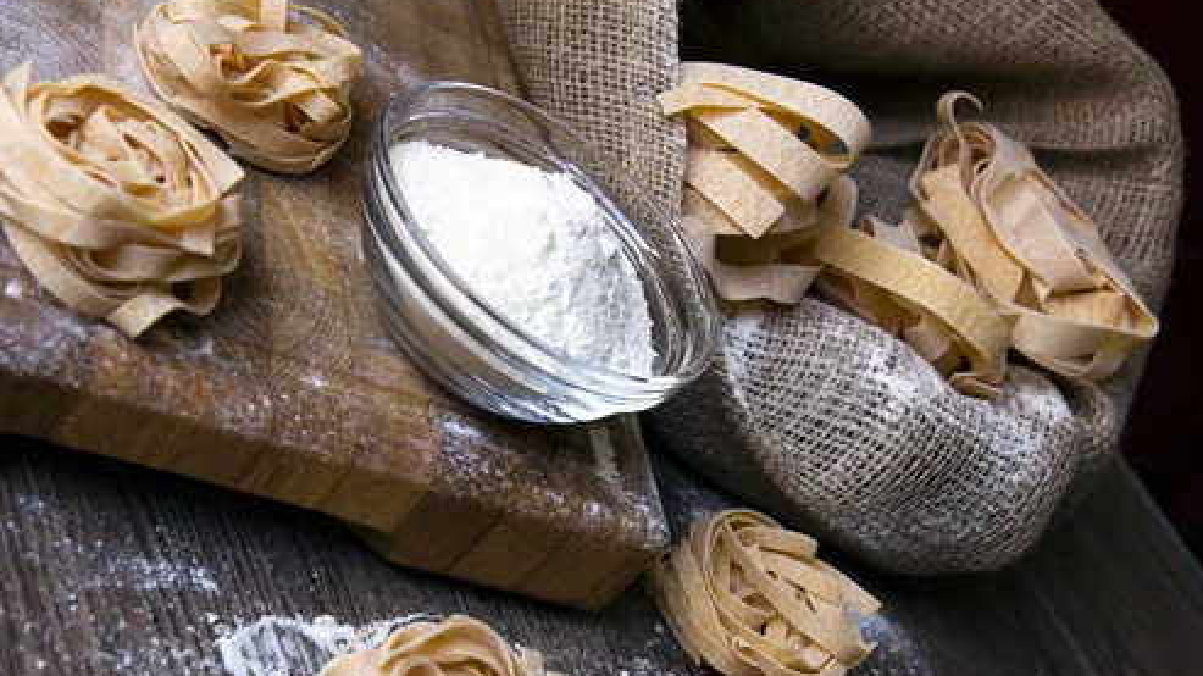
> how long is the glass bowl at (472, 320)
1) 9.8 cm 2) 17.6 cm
1
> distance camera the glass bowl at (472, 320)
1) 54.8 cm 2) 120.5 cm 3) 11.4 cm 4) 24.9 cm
1
